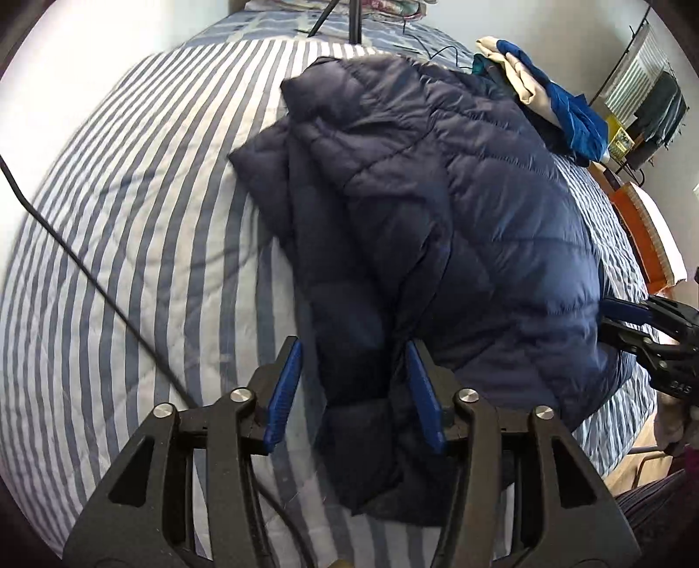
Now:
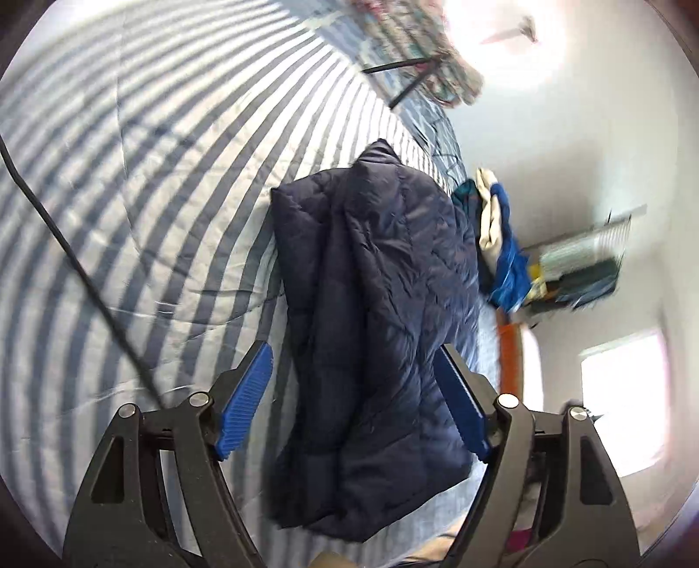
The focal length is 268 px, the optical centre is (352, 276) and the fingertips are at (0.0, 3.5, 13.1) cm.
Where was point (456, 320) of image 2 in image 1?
[518, 170]
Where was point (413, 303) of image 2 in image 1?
[419, 164]
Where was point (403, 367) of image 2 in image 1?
[429, 249]
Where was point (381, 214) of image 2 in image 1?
[331, 103]
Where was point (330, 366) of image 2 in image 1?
[326, 281]
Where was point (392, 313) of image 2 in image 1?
[374, 183]
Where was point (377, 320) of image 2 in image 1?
[357, 201]
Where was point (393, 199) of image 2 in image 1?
[341, 86]
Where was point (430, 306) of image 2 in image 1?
[455, 160]
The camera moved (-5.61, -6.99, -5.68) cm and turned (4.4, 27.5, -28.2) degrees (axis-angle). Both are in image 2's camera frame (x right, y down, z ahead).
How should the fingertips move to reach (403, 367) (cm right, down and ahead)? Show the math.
In image 1: (429, 249)
Lens distortion: small
With the camera's turn undone = (429, 249) rotated by (-4.4, -27.5, 28.2) degrees = (301, 277)
Shift in x = 301 - 403 = -102 px
Pixels from centre = 301 - 352 = -51 px
Depth = (focal length · move right - pixels from centre · move ahead) / shift = (268 · (-5.61) - (-51) · (-5.68)) / (-102) = (-1503.48 - 289.68) / (-102) = -1793.16 / (-102) = 17.6 cm
Right of the camera ≈ 3.5 cm
Down from the camera ≈ 6.3 cm
Offset = (right, down, depth) - fingertips = (3.5, 6.3, 17.6) - (0.0, 3.5, 13.1) = (3.5, 2.8, 4.5) cm
If I closed now, would that point be between the fingertips? no
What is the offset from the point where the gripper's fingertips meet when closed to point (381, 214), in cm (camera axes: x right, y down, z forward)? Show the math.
In image 1: (331, 103)
Lens distortion: too large to triangulate
Estimated depth ≈ 21.2 cm
Right of the camera = (x - centre x) · depth / focal length = (381 - 352) · 21.2 / 268 = 2.3 cm
Down from the camera = (y - centre y) · depth / focal length = (214 - 276) · 21.2 / 268 = -4.9 cm
Offset = (right, down, depth) - fingertips = (2.3, -4.9, 21.2) - (0.0, 3.5, 13.1) = (2.3, -8.4, 8.1) cm
If I closed now, would that point be between the fingertips? no
